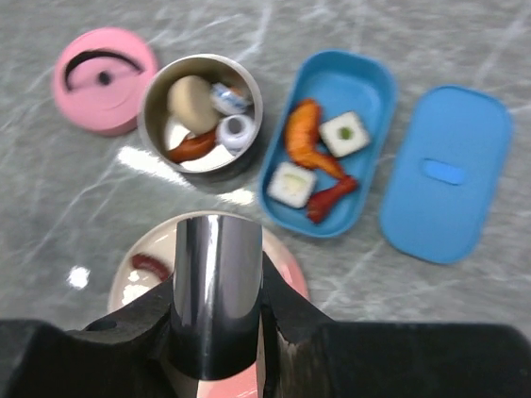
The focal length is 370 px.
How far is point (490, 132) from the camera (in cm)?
38.6
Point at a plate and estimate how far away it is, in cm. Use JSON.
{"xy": [230, 395], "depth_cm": 38.0}
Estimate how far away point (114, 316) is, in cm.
8.3
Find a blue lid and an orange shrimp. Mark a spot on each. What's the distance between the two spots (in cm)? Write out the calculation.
Blue lid: at (450, 157), depth ≈ 38.8 cm
Orange shrimp: at (302, 134), depth ≈ 38.4 cm
Offset in the image plane ≈ 15.9 cm
Depth offset = 38.8 - 38.4 = 0.4 cm
Distance = √(offset in the image plane² + depth offset²) = √(15.9² + 0.4²) = 15.9 cm
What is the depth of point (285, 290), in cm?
10.0
